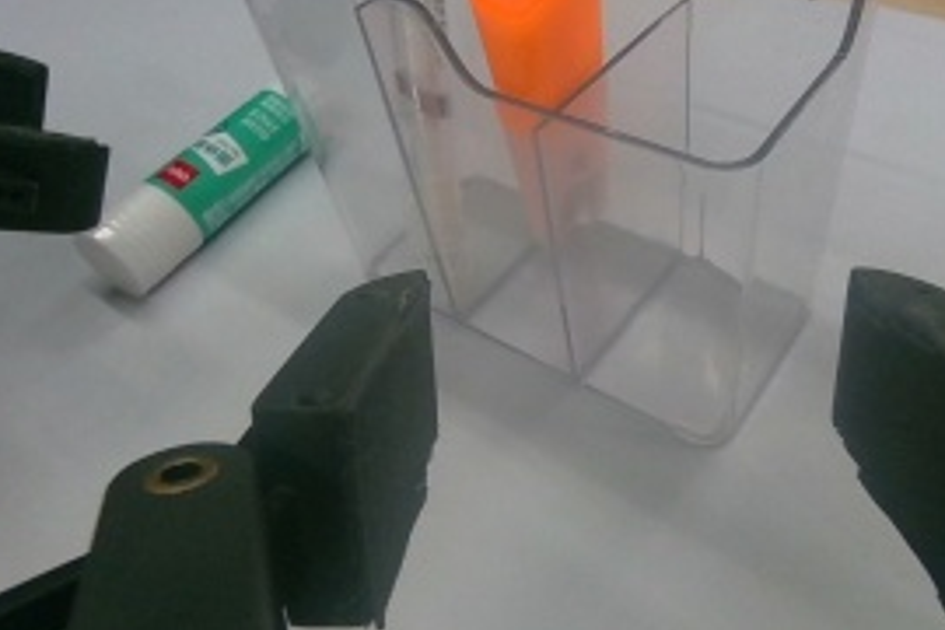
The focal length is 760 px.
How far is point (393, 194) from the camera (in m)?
0.192
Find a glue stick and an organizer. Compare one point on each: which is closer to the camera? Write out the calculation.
Glue stick: at (194, 194), depth ≈ 24.2 cm
Organizer: at (614, 218), depth ≈ 14.6 cm
Compare the depths: 14.6 < 24.2
Closer to the camera: organizer
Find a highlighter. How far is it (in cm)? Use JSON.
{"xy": [561, 61], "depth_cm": 14.9}
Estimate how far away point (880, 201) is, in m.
0.244
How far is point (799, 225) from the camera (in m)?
0.163
